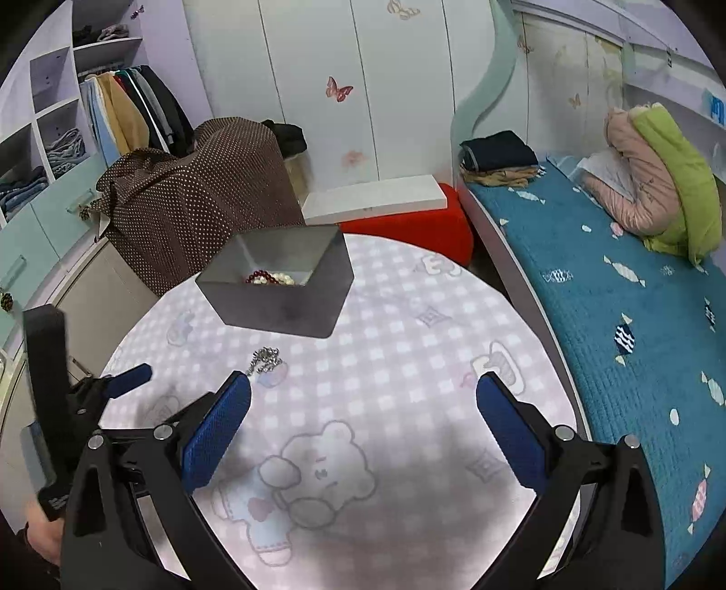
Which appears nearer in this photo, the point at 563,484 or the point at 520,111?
the point at 563,484

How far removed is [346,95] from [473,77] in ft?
1.943

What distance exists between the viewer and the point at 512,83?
887 millimetres

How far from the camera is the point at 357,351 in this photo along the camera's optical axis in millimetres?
245

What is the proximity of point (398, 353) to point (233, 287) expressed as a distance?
0.530 ft

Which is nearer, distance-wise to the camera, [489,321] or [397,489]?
[397,489]

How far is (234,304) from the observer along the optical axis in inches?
10.27

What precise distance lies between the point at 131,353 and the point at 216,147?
61.5 centimetres

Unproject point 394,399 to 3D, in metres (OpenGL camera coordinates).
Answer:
(0.024, -0.080, -0.206)

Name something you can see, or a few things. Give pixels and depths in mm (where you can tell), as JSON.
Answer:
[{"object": "table", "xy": [408, 363], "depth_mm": 226}, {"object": "teal cover", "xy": [612, 282]}, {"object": "brown dotted cloth", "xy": [190, 195], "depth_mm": 568}, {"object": "red bench", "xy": [408, 223], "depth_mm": 1096}, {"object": "chain", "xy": [264, 360]}, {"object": "cream bead bracelet", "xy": [286, 279]}]

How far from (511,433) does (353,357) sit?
0.175 meters

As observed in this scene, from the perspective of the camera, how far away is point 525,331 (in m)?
0.221

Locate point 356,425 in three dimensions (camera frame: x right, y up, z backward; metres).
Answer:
(-0.004, -0.097, -0.195)

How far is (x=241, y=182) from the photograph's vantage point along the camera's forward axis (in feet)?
2.350

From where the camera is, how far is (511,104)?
37.94 inches

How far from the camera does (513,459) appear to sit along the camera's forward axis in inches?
2.82

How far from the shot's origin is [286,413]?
0.211 meters

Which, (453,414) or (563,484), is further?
(453,414)
